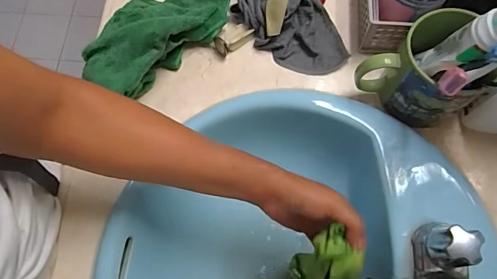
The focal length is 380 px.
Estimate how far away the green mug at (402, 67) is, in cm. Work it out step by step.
Endpoints: (365, 93), (472, 12)
Actual span ≈ 15.8 cm
Span in the image = √((472 - 365)² + (93 - 12)²) = 134 px
Depth = focal length · actual span / span in the image = 380 · 15.8 / 134 = 44.8 cm
